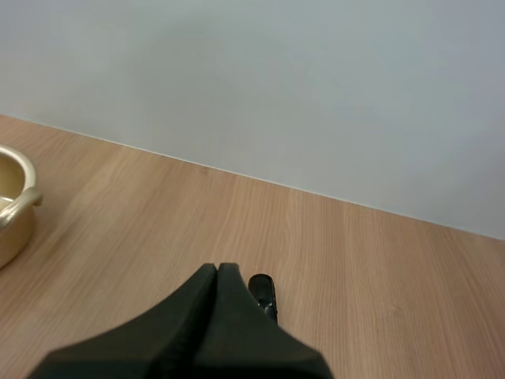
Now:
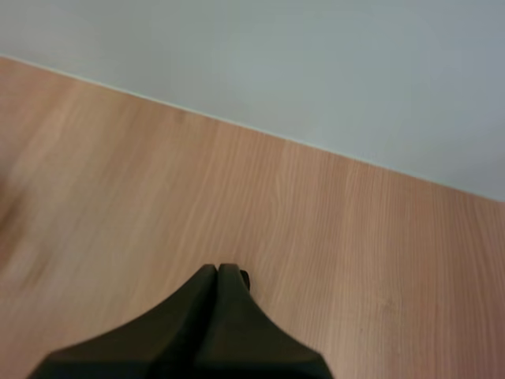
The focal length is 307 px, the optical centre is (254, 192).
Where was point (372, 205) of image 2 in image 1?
[368, 234]
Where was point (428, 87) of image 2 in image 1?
[392, 131]
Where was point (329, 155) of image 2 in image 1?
[326, 199]
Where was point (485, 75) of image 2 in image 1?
[427, 119]
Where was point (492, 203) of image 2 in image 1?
[466, 233]
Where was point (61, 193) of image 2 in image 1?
[108, 222]
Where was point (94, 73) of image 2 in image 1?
[138, 140]
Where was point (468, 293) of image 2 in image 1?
[465, 301]
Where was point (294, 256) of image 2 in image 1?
[309, 271]
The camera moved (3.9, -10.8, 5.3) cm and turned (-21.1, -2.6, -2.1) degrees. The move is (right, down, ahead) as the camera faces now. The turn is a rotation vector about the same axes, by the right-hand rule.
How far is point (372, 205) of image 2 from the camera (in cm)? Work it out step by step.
Same point in image 1: (368, 234)
Lens distortion: small
Without the rotation = (368, 234) rotated by (21.1, 2.6, 2.1) degrees = (387, 124)
Shift in y = 124 - 205 = -81 px
Pixels from centre = 124 - 192 = -68 px
Depth = (focal length * move down - pixels from centre * move ahead) / shift = (307 * (-10.8) - (-68) * 5.3) / (-81) = (-3315.6 - (-360.4)) / (-81) = -2955.2 / (-81) = 36.5 cm
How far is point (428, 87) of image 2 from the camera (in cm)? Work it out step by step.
Same point in image 1: (392, 131)
Lens distortion: small
Without the rotation = (392, 131) rotated by (21.1, 2.6, 2.1) degrees = (438, 1)
Shift in y = 1 - 87 = -86 px
Pixels from centre = 1 - 192 = -191 px
Depth = (focal length * move down - pixels from centre * move ahead) / shift = (307 * (-10.8) - (-191) * 5.3) / (-86) = (-3315.6 - (-1012.3)) / (-86) = -2303.3 / (-86) = 26.8 cm
